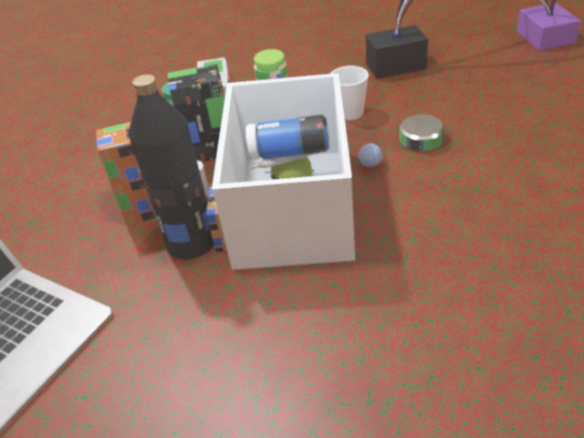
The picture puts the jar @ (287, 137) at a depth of 0.989 metres.
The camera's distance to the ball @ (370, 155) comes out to 1.129 metres.
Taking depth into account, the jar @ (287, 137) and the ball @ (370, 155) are 0.207 metres apart.
